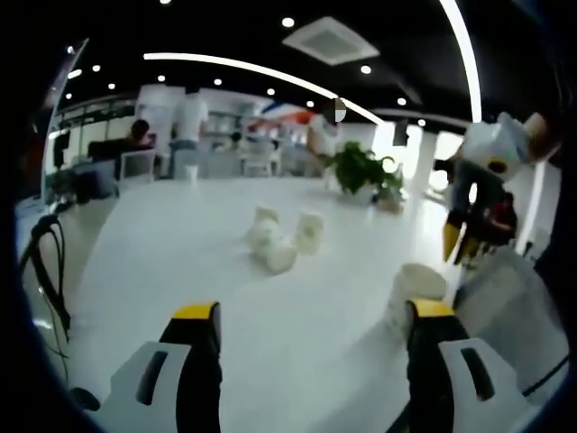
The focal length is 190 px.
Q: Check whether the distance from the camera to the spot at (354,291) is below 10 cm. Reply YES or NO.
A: NO
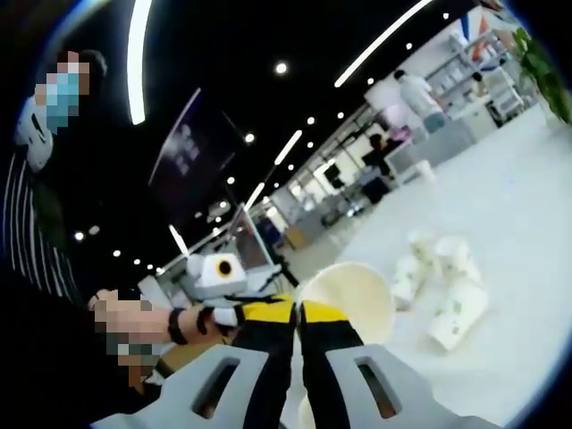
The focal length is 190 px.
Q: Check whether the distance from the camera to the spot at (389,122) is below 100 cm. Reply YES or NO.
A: NO
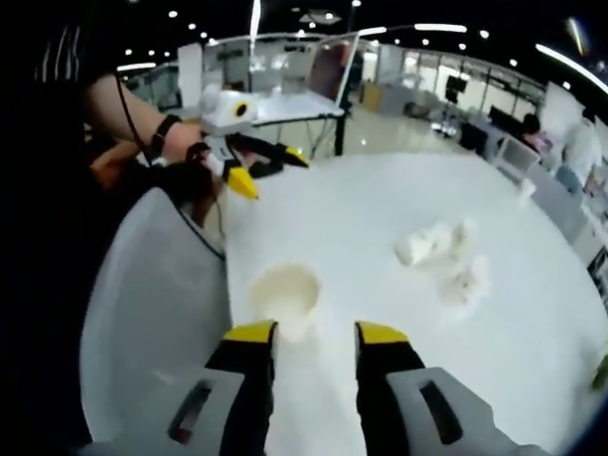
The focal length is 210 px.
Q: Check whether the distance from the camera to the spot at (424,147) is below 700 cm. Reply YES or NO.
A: YES
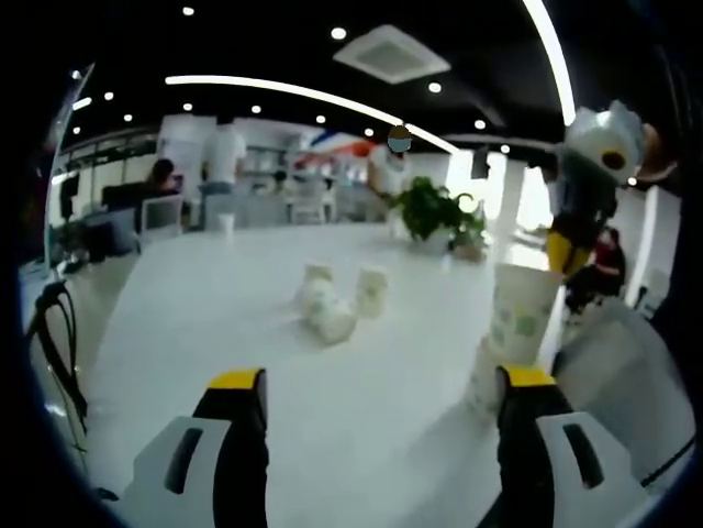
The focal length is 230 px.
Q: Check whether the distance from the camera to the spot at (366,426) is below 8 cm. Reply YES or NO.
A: NO
